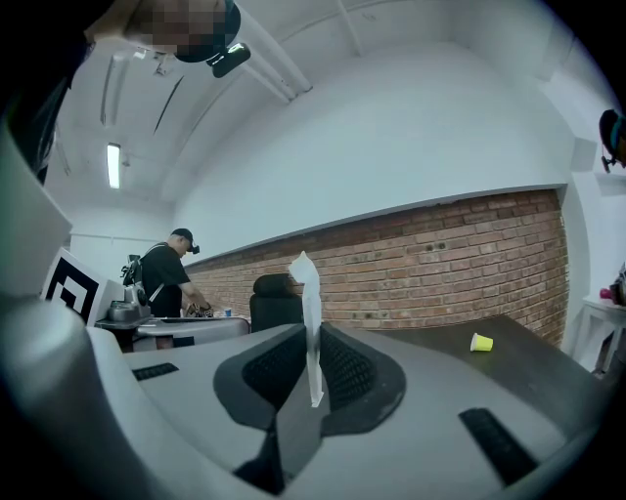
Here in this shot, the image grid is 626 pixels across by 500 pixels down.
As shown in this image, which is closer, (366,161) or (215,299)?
(366,161)

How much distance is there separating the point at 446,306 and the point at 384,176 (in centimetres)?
75.1

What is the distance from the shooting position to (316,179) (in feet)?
2.81

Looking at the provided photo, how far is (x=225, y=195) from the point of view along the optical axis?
4.540 ft

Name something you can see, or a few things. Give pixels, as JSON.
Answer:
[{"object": "straw", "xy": [309, 313]}]

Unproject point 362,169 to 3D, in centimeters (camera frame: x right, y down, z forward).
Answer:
(26.5, -43.7, 72.0)

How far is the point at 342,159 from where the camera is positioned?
30.64 inches

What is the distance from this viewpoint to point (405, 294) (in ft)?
2.31

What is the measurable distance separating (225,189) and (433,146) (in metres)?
1.78

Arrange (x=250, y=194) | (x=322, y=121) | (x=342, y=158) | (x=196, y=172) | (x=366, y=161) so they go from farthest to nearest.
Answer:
(x=196, y=172), (x=250, y=194), (x=322, y=121), (x=342, y=158), (x=366, y=161)

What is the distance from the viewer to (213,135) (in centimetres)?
149.6

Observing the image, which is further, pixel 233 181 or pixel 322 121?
pixel 233 181

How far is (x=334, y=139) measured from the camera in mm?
809

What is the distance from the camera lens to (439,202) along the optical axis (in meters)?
0.59

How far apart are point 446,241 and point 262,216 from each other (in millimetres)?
1184

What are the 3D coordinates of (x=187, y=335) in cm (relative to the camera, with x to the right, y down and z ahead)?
(-10.0, 6.8, 8.7)

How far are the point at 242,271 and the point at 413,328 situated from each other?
1447 millimetres

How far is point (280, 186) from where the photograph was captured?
1.00 metres
